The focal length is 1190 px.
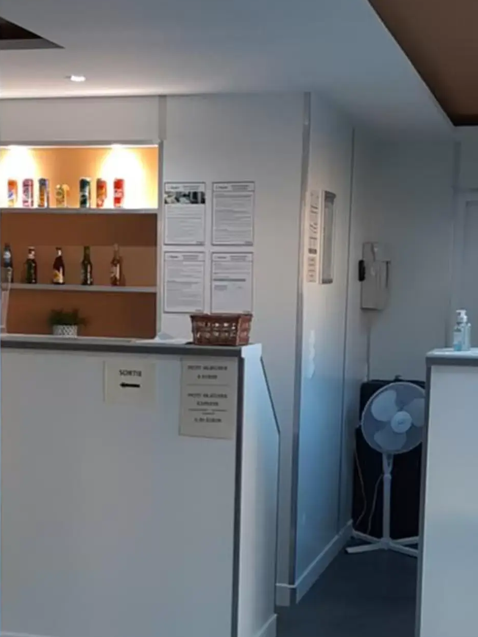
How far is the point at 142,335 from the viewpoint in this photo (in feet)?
21.6

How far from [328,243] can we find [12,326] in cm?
185

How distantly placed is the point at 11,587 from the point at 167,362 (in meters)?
1.15

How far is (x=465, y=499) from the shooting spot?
4375 mm

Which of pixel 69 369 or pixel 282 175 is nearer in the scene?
pixel 69 369

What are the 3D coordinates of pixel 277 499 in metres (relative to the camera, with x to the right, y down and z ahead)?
(0.18, 0.83, 5.41)

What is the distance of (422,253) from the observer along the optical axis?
791cm

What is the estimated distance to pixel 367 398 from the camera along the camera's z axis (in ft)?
24.1

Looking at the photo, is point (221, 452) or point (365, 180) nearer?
point (221, 452)

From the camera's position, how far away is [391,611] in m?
5.75

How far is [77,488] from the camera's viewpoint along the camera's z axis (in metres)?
4.68

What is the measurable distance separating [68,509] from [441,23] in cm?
243

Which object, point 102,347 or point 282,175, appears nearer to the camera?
point 102,347

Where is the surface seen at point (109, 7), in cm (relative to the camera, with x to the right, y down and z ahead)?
(-45, -107, 425)

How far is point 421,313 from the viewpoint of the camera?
25.9ft

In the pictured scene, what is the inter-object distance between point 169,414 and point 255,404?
349 millimetres

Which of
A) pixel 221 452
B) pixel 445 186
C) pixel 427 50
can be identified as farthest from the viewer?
pixel 445 186

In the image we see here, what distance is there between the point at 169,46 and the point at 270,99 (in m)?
1.13

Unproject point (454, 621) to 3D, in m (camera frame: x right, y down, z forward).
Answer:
(0.80, 1.13, 4.39)

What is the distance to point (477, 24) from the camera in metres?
4.93

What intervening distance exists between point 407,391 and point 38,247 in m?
2.27

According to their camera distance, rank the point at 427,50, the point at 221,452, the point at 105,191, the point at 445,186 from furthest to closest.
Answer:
the point at 445,186
the point at 105,191
the point at 427,50
the point at 221,452

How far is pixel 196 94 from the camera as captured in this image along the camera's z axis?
6.00 meters
